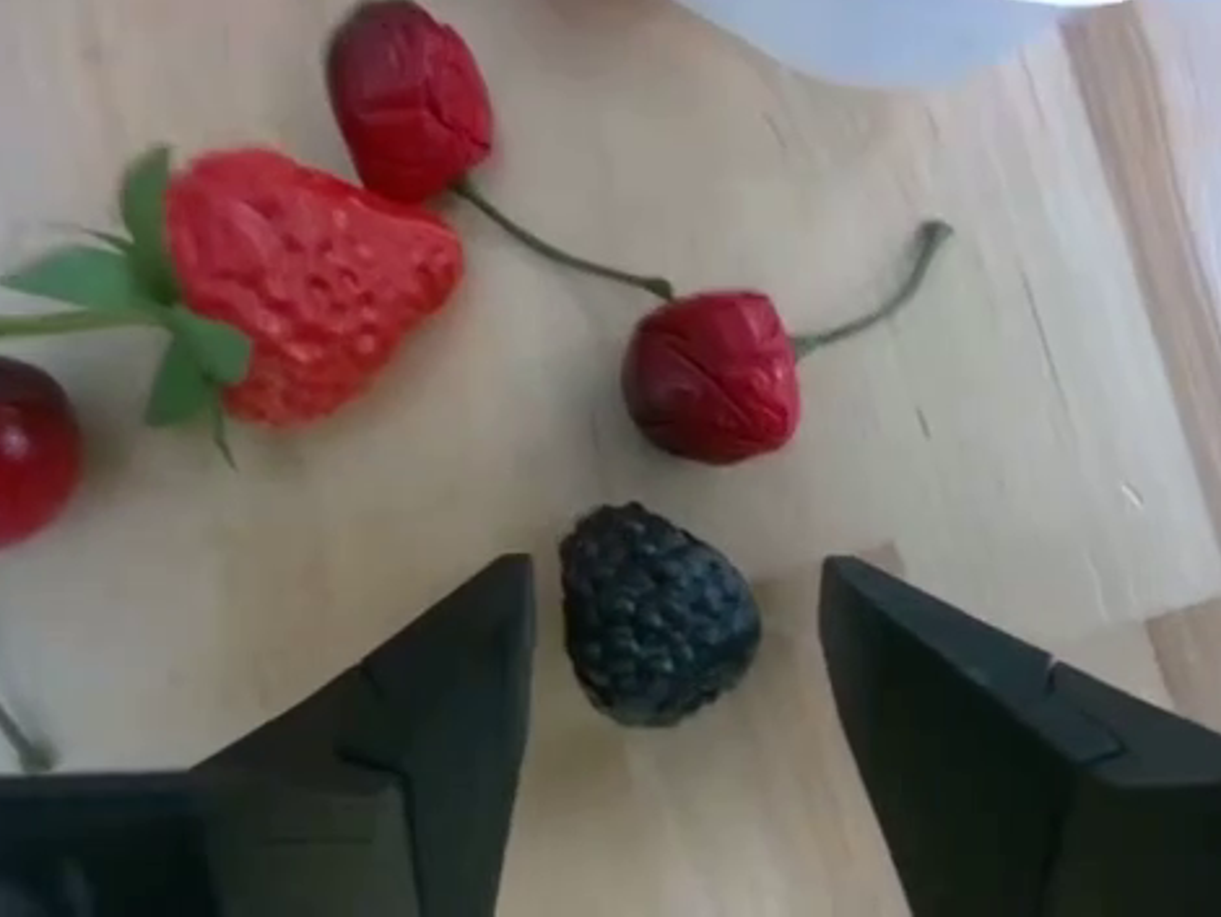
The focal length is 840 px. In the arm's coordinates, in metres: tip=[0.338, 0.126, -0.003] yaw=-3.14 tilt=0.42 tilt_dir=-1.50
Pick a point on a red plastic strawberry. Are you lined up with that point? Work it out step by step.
Red plastic strawberry: at (287, 268)
Where the gripper would land: (700, 595)
Error right in the picture ≈ -0.046 m
Error up in the picture ≈ 0.037 m
Picture right, in the arm's axes = (cos(yaw), sin(yaw)) = (cos(-3.14), sin(-3.14)) = (-1.000, -0.002)
Picture up, in the arm's axes = (-sin(yaw), cos(yaw)) = (0.002, -1.000)
Move = error right × picture right + error up × picture up = -0.046 × (-1.000, -0.002) + 0.037 × (0.002, -1.000) = (0.046, -0.037) m
Target = tip + move = (0.338, 0.126) + (0.046, -0.037) = (0.384, 0.089) m
Distance to move = √(0.046² + (-0.037)²) = 0.059 m
Lined up (within 0.02 m)? 0.059 ≥ 0.02, so no
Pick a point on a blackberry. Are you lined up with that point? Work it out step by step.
Blackberry: at (661, 603)
Where the gripper would land: (700, 595)
Error right in the picture ≈ -0.006 m
Error up in the picture ≈ 0.000 m
Picture right, in the arm's axes = (cos(yaw), sin(yaw)) = (cos(-3.14), sin(-3.14)) = (-1.000, -0.002)
Picture up, in the arm's axes = (-sin(yaw), cos(yaw)) = (0.002, -1.000)
Move = error right × picture right + error up × picture up = -0.006 × (-1.000, -0.002) + 0.000 × (0.002, -1.000) = (0.006, 0.000) m
Target = tip + move = (0.338, 0.126) + (0.006, 0.000) = (0.344, 0.126) m
Distance to move = √(0.006² + 0.000²) = 0.006 m
Lined up (within 0.02 m)? 0.006 < 0.02, so yes
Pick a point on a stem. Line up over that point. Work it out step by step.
Stem: at (931, 232)
Where the gripper would land: (700, 595)
Error right in the picture ≈ 0.033 m
Error up in the picture ≈ 0.051 m
Picture right, in the arm's axes = (cos(yaw), sin(yaw)) = (cos(-3.14), sin(-3.14)) = (-1.000, -0.002)
Picture up, in the arm's axes = (-sin(yaw), cos(yaw)) = (0.002, -1.000)
Move = error right × picture right + error up × picture up = 0.033 × (-1.000, -0.002) + 0.051 × (0.002, -1.000) = (-0.033, -0.051) m
Target = tip + move = (0.338, 0.126) + (-0.033, -0.051) = (0.305, 0.075) m
Distance to move = √((-0.033)² + (-0.051)²) = 0.061 m
Lined up already (within 0.02 m)? 0.061 ≥ 0.02, so no
